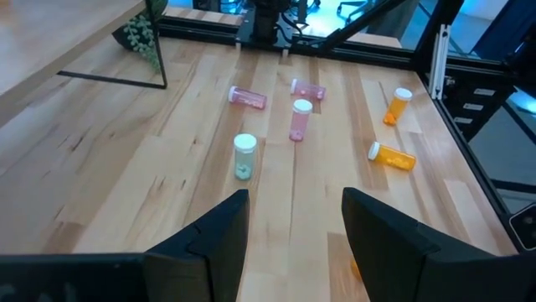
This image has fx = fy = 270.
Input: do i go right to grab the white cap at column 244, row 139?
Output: nope
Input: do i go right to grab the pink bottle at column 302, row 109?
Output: yep
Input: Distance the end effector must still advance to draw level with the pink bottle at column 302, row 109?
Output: around 10.9 inches
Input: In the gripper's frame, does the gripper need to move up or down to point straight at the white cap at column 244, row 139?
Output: down
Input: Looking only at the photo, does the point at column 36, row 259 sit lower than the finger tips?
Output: yep
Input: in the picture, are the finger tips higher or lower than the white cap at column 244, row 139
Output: lower
